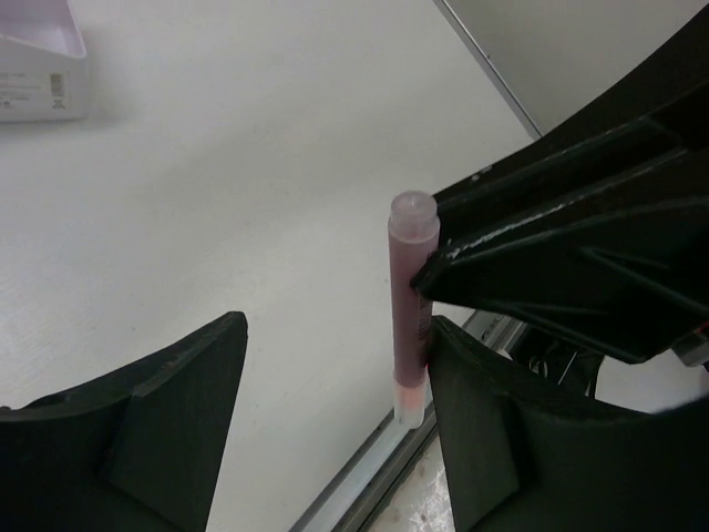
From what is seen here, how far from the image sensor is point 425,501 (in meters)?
0.389

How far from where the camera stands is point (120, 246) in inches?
13.09

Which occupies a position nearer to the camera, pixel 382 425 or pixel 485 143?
pixel 382 425

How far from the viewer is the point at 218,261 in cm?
36.6

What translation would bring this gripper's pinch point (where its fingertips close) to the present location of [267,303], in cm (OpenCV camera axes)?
(-6.6, 0.9, 22.6)

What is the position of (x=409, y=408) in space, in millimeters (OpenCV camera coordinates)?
(22, 49, 156)

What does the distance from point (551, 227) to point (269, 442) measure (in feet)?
1.006

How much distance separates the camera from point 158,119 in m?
0.379

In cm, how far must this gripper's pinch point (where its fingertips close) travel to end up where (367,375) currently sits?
26.3

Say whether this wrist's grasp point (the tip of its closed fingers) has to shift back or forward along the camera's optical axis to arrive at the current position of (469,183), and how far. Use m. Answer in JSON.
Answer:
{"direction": "back", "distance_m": 0.045}

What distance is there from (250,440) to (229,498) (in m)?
0.042

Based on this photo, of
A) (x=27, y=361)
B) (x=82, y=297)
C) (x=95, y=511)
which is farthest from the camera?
(x=82, y=297)

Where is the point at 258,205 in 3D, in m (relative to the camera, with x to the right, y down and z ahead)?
(-0.084, -0.062, 0.399)

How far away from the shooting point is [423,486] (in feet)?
1.289

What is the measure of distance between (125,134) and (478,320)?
396 mm

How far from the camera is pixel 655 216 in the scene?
0.303 ft

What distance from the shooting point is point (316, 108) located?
46.7 centimetres

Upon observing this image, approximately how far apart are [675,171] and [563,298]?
38 millimetres

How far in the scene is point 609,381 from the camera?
0.559 metres

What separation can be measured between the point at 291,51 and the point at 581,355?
1.631ft

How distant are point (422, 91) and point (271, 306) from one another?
1.181 feet

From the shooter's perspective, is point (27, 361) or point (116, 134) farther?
point (116, 134)

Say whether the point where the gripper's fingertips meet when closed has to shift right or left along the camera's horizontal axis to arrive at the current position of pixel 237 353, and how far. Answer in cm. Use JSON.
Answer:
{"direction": "left", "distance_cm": 3.1}

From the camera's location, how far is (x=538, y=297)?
10.9cm

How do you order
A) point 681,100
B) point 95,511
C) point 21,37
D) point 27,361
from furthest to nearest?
point 21,37 → point 27,361 → point 681,100 → point 95,511

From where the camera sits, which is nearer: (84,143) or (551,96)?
(84,143)

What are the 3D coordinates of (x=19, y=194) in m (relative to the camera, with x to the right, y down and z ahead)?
(-0.241, -0.057, 0.311)
